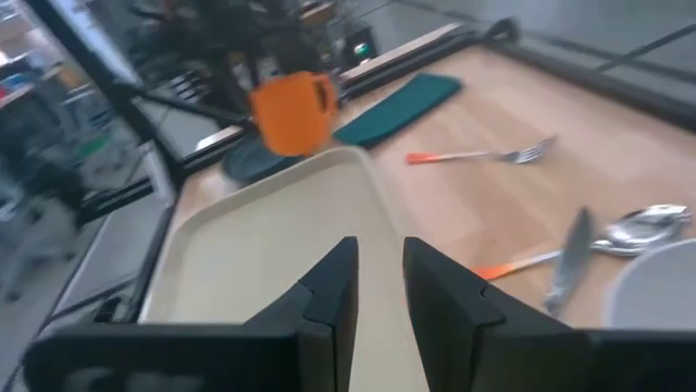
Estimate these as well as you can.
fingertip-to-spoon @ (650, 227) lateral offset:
Right by 25 centimetres
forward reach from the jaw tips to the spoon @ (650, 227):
17 centimetres
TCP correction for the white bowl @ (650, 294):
Right by 19 centimetres; down by 9 centimetres
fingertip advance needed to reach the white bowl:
10 centimetres
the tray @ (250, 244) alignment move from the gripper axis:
Left by 16 centimetres; down by 20 centimetres
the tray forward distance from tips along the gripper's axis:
37 centimetres
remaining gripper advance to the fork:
34 centimetres
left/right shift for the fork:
Right by 21 centimetres
